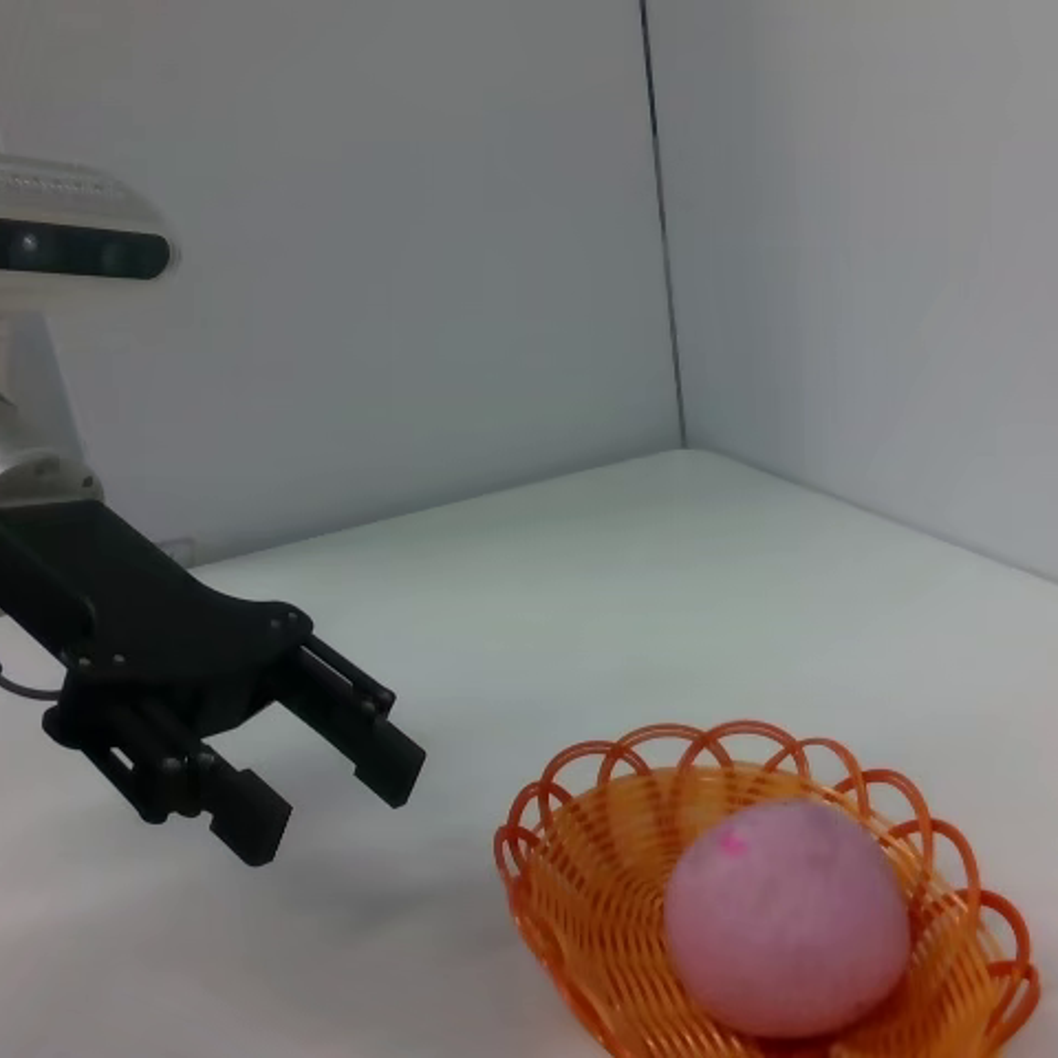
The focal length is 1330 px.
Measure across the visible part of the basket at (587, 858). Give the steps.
Actual size ≈ 13.0 cm
Edges: (508, 889), (984, 889)
Size in pixels = 984 - 508 = 476 px
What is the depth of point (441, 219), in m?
0.85
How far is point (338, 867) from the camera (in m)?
0.49
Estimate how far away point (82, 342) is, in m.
0.80
